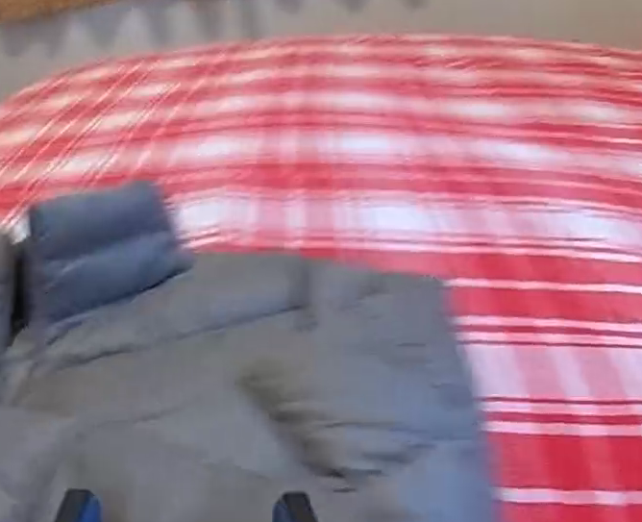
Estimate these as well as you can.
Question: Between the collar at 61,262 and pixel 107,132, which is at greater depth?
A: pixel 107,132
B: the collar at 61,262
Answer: A

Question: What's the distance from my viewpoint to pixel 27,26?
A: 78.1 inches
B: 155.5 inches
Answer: A

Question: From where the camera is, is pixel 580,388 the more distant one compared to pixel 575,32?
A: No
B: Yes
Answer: A

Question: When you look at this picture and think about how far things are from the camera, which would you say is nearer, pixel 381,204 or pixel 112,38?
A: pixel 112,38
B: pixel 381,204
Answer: B

